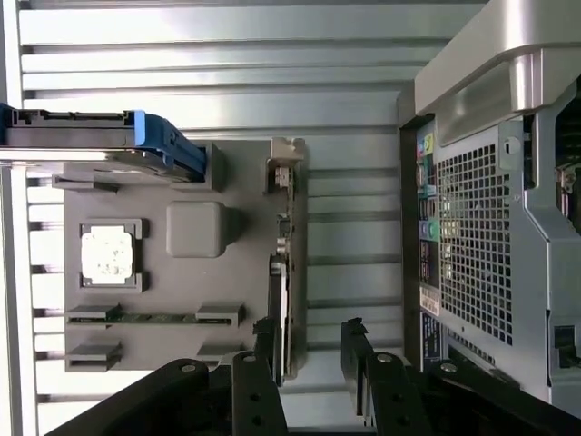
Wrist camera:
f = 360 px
Of point <390, 76> and point <483, 187>, is the latter farther from the camera?

no

